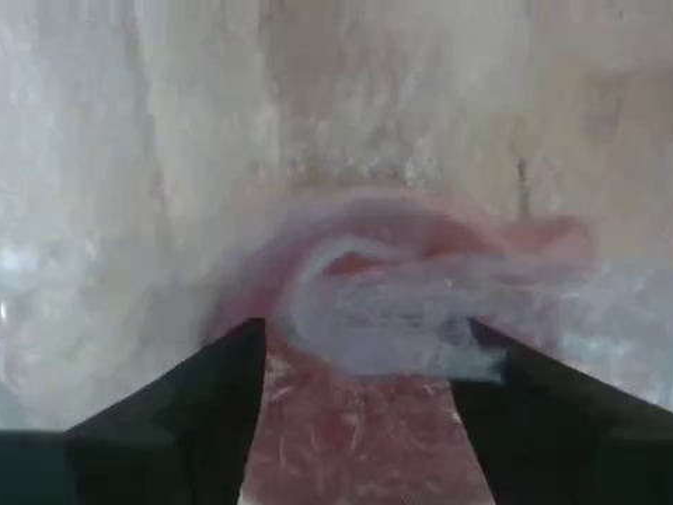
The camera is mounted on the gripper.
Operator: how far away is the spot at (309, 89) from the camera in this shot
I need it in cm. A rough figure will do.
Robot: 19
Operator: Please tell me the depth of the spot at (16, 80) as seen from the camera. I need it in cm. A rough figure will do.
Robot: 18
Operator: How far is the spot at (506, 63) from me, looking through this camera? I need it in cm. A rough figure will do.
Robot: 20
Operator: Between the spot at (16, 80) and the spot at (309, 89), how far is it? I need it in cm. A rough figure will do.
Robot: 12
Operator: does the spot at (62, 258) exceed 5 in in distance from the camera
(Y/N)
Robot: Y
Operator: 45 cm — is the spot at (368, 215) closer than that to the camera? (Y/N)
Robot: Y
